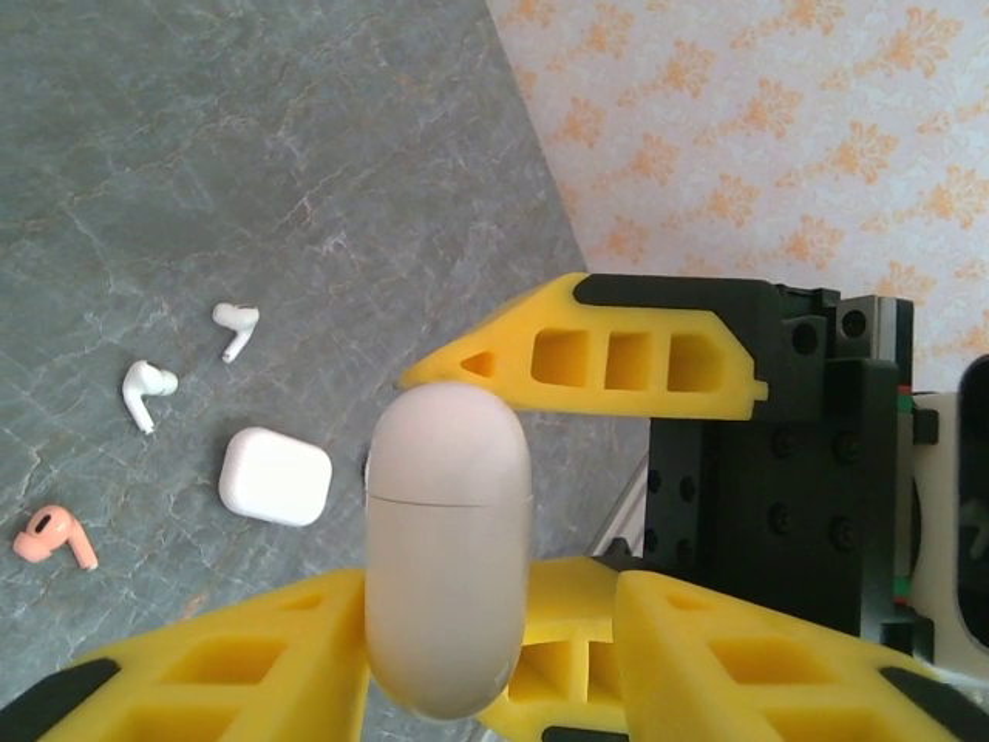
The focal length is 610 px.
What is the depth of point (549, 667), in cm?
11.2
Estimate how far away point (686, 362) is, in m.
0.117
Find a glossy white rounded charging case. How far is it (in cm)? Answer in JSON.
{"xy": [448, 462], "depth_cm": 7.7}
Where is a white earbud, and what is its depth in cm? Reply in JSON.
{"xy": [146, 379], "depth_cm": 27.6}
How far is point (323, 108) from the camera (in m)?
0.419
